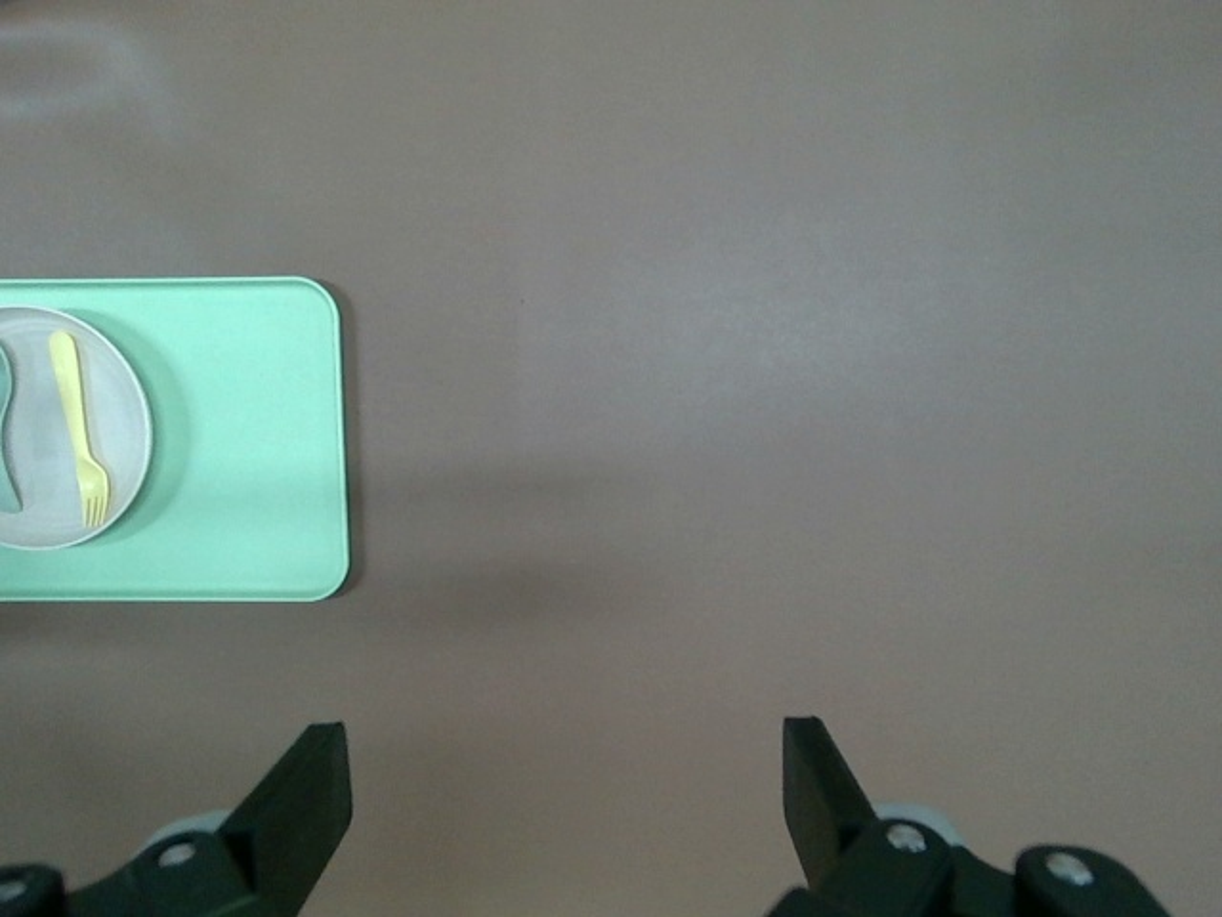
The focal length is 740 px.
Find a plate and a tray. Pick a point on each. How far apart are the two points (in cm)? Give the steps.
Plate: pixel (125, 411), depth ≈ 60.3 cm
Tray: pixel (251, 438), depth ≈ 60.6 cm
Offset in the image plane ≈ 10.6 cm
Depth offset = 60.6 - 60.3 = 0.3 cm
Total distance = sqrt(offset in the image plane^2 + depth offset^2) = sqrt(10.6^2 + 0.3^2) = 10.6 cm
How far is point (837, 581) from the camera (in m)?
0.607
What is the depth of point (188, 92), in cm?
58.2
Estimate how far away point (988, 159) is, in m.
0.571
